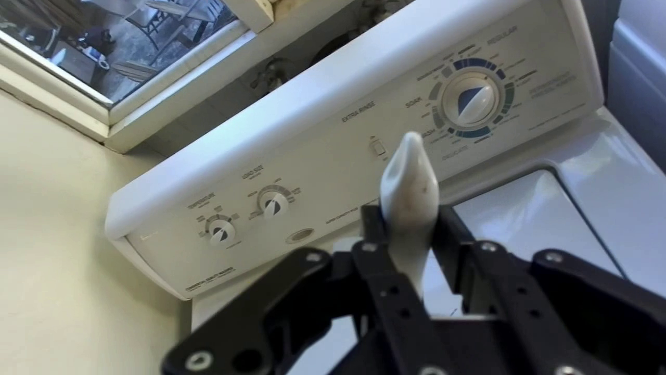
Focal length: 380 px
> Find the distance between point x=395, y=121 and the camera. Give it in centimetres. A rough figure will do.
around 46 centimetres
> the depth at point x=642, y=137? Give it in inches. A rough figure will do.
around 22 inches
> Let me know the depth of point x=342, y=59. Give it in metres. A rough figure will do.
around 0.46 metres
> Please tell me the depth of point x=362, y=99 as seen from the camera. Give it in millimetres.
around 454 millimetres
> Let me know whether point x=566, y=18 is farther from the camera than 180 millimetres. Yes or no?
yes
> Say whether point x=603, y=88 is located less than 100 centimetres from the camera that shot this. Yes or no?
yes
